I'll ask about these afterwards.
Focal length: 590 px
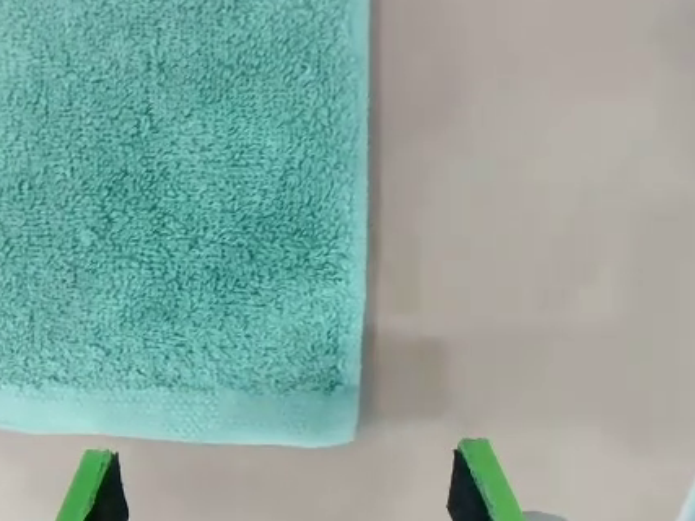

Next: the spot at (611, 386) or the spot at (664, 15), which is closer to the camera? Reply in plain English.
Looking at the spot at (611, 386) and the spot at (664, 15), what sits nearer the lens is the spot at (664, 15).
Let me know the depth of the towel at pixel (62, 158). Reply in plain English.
The distance from the camera to the towel at pixel (62, 158) is 0.15 meters.
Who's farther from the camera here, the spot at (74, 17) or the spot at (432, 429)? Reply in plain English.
Of the spot at (74, 17) and the spot at (432, 429), the more distant from the viewpoint is the spot at (432, 429).
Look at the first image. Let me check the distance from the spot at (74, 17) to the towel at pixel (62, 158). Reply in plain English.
Taking depth into account, the spot at (74, 17) and the towel at pixel (62, 158) are 0.04 meters apart.
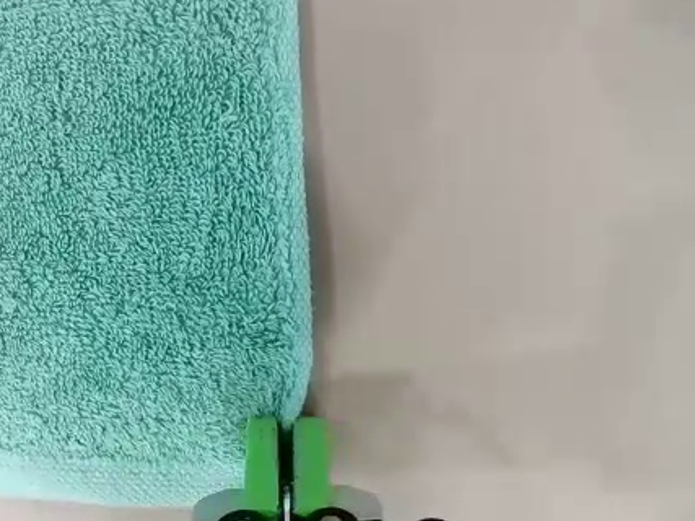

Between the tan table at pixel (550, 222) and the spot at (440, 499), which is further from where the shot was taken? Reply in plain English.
Of the spot at (440, 499) and the tan table at pixel (550, 222), the more remote from the camera is the spot at (440, 499).
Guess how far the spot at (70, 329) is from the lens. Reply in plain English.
The distance between the lens and the spot at (70, 329) is 0.14 meters.
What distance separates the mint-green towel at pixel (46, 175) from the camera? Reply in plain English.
The range from the camera to the mint-green towel at pixel (46, 175) is 0.13 meters.
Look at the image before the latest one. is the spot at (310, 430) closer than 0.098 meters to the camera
No
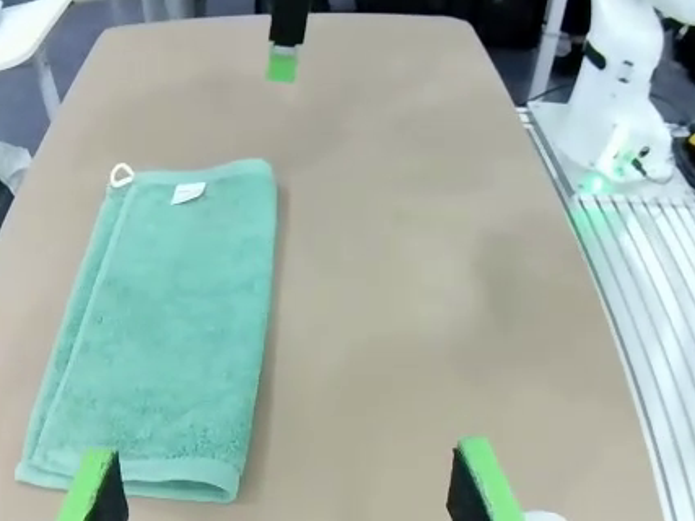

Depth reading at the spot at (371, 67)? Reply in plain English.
Seen from the camera, the spot at (371, 67) lies at a depth of 0.78 meters.
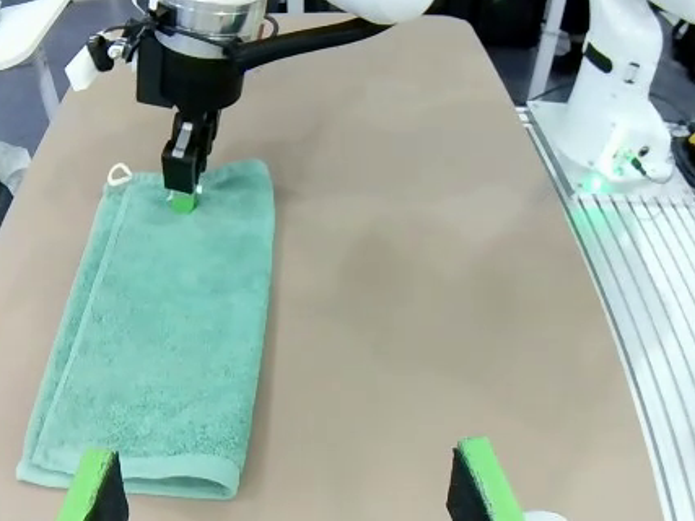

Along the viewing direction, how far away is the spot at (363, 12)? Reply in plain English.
Seen from the camera, the spot at (363, 12) lies at a depth of 0.41 meters.
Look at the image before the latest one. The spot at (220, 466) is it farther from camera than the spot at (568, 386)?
No
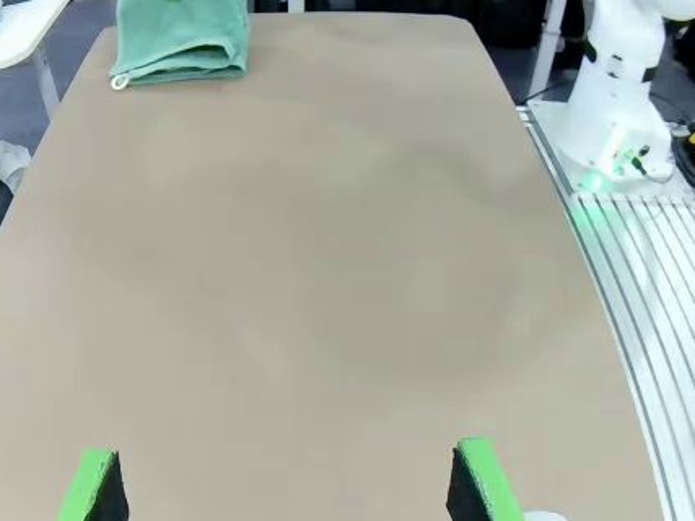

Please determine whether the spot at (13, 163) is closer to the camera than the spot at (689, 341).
No
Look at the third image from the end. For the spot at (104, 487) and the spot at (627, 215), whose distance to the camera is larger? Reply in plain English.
Measured from the camera, the farther of the spot at (104, 487) and the spot at (627, 215) is the spot at (627, 215).
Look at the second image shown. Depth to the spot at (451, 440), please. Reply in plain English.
The camera is separated from the spot at (451, 440) by 0.16 meters.
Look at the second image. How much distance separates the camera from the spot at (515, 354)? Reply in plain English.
The distance from the camera to the spot at (515, 354) comes out to 0.15 meters.
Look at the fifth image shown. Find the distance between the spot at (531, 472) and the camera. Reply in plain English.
As far as I can tell, the spot at (531, 472) is 0.41 meters from the camera.
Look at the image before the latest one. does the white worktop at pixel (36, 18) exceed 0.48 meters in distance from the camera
Yes
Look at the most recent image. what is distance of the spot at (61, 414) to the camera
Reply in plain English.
The range from the camera to the spot at (61, 414) is 0.41 meters.
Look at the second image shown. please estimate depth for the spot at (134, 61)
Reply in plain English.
From where the picture was taken, the spot at (134, 61) is about 0.12 meters away.
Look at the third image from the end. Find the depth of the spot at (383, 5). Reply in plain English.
Relative to the camera, the spot at (383, 5) sits at a depth of 1.92 meters.
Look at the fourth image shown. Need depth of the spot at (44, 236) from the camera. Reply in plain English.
The scene depth at the spot at (44, 236) is 0.54 meters.
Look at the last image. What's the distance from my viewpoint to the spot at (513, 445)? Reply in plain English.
The distance from the camera to the spot at (513, 445) is 0.42 meters.
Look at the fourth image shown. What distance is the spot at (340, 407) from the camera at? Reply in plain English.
The z-distance from the camera to the spot at (340, 407) is 0.44 meters.
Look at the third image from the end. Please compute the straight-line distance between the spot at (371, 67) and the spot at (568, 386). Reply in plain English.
Straight-line distance, the spot at (371, 67) to the spot at (568, 386): 0.51 meters.
